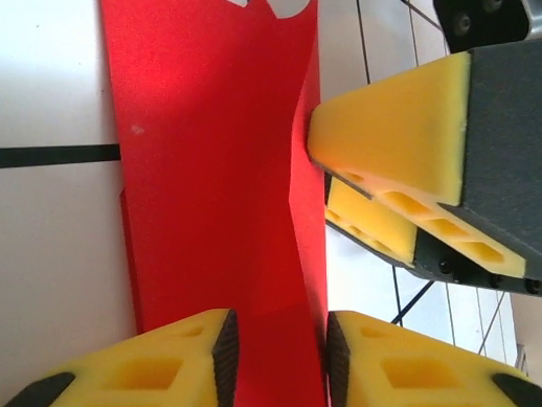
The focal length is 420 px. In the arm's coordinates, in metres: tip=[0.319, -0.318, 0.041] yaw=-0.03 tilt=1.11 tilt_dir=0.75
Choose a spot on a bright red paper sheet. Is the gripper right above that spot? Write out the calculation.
Bright red paper sheet: pixel (213, 76)
Going straight down, the gripper lands at: (187, 319)
Offset right in the image ≈ 0.002 m
Offset up in the image ≈ 0.071 m
Image right, in the arm's axes = (cos(yaw), sin(yaw)) = (cos(-0.03), sin(-0.03)) = (1.000, -0.030)
Image up, in the arm's axes = (-sin(yaw), cos(yaw)) = (0.030, 1.000)
Move = offset right · image right + offset up · image up = 0.002 · (1.000, -0.030) + 0.071 · (0.030, 1.000) = (0.004, 0.071) m
Target = tip + move = (0.319, -0.318) + (0.004, 0.071) = (0.323, -0.247) m
Distance to move = √(0.004² + 0.071²) = 0.071 m
Lined up (within 0.02 m)? 0.071 ≥ 0.02, so no
